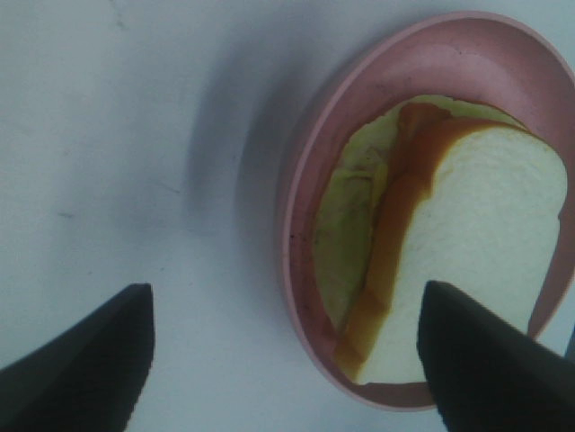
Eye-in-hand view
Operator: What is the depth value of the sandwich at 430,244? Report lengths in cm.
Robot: 20.7
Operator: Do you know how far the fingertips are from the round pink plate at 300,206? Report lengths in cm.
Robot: 10.8
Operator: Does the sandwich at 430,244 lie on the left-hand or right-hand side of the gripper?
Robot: right
